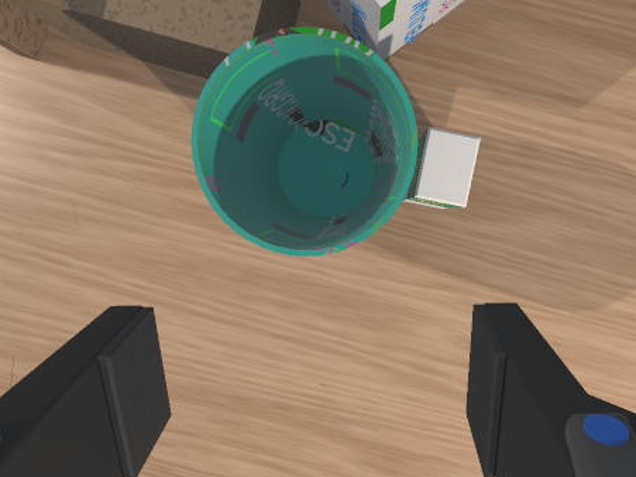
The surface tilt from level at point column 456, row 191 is 0 deg.
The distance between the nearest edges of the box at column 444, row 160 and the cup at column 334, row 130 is 5 mm.
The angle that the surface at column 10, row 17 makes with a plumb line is 15 deg.
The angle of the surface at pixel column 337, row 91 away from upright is 7 deg.
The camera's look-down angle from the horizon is 84 deg.
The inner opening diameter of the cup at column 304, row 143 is 58 mm.
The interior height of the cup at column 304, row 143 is 82 mm.
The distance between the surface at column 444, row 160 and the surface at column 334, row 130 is 68 mm.
